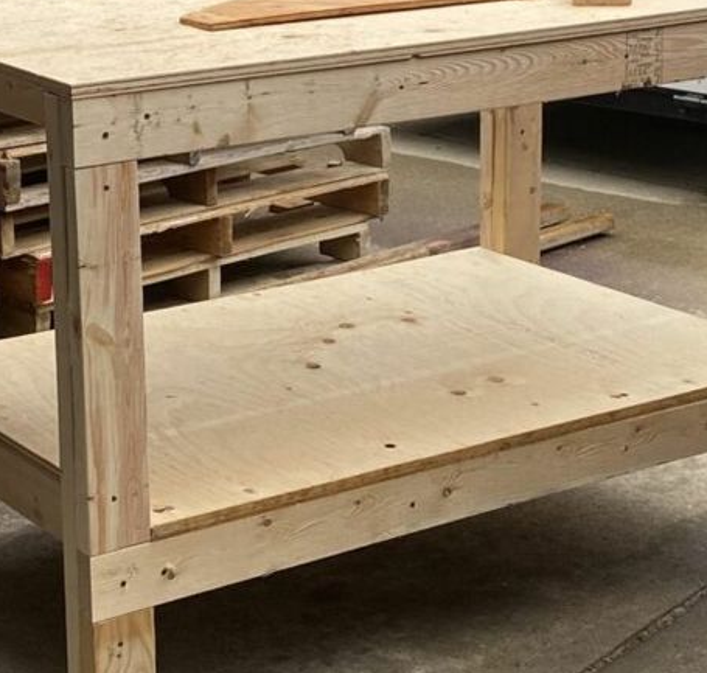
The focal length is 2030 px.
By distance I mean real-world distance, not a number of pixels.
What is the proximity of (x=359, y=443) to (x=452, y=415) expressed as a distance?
0.74 feet

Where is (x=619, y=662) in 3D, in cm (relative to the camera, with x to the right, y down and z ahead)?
(48, 59, 366)

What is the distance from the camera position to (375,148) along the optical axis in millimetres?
5800

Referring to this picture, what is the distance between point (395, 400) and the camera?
3.79 m

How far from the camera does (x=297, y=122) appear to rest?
10.5 ft

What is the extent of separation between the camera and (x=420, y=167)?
730cm

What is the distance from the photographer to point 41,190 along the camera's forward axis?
16.7 ft

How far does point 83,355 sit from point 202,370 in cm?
93

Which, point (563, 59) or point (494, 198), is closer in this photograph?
point (563, 59)

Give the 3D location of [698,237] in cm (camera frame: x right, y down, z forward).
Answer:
(109, -31, 638)

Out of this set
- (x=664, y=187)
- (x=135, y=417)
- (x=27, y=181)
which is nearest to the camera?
(x=135, y=417)

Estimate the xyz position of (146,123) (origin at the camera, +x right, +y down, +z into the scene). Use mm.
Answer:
(-311, -320, 3039)

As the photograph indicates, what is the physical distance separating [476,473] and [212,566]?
53 centimetres

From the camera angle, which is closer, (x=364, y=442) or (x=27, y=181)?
(x=364, y=442)

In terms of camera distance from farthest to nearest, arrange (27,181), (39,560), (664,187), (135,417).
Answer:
1. (664,187)
2. (27,181)
3. (39,560)
4. (135,417)

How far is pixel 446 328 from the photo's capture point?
4210 millimetres

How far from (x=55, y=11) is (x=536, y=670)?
1.46 m

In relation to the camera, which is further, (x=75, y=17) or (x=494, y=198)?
(x=494, y=198)

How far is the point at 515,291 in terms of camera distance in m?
4.43

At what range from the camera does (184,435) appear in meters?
3.62

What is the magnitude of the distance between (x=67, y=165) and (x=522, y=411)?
1098 mm

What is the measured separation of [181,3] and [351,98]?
60 cm

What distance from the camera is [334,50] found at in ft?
10.6
